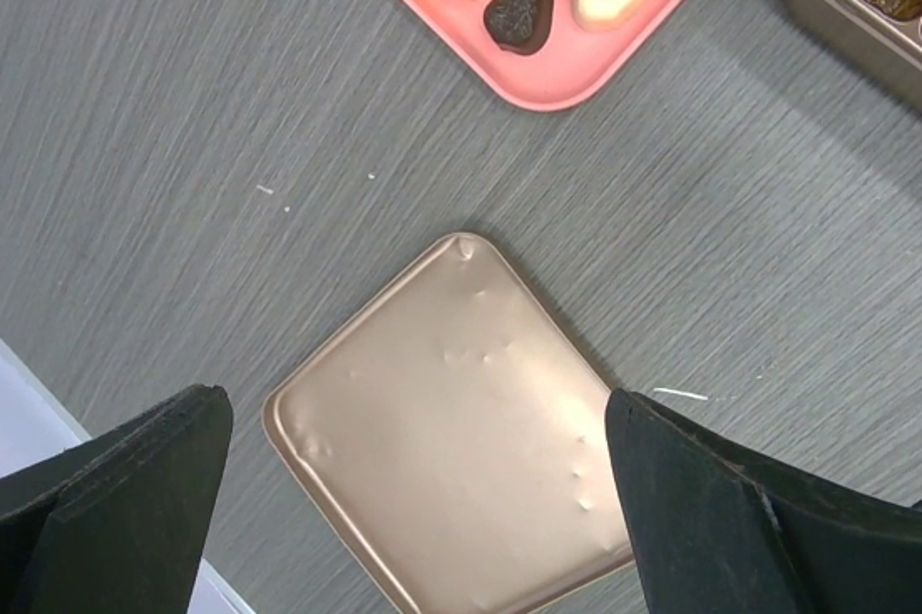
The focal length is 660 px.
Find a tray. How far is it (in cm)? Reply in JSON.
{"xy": [439, 429], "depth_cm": 36.0}
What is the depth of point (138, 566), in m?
0.10
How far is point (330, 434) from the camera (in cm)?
38.9
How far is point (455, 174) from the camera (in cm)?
32.4
